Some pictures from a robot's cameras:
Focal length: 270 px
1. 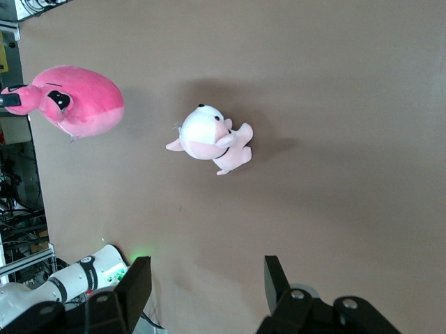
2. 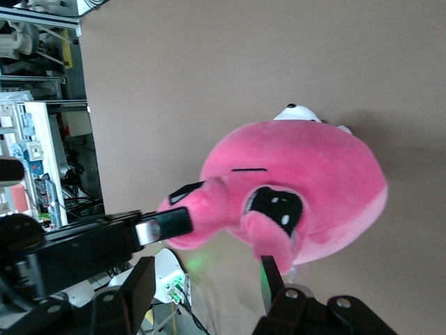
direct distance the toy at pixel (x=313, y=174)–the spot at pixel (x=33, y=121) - 303.5 cm
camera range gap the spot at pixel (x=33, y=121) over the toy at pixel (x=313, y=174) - 233.8 cm
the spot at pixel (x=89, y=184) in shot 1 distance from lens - 114.2 cm
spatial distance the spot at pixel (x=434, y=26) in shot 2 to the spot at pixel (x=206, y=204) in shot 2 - 43.4 cm
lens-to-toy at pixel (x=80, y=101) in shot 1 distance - 56.4 cm
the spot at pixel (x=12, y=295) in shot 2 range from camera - 16.4 cm
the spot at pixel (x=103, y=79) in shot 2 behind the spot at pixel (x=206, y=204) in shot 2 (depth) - 100.7 cm
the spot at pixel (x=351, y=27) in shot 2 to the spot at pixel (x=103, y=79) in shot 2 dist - 107.7 cm
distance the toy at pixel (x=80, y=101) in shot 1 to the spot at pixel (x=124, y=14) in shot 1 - 43.1 cm
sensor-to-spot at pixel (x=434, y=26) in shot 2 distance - 38.5 cm
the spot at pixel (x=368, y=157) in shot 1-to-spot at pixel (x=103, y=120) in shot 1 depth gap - 10.3 cm
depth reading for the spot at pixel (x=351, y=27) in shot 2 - 46.0 cm
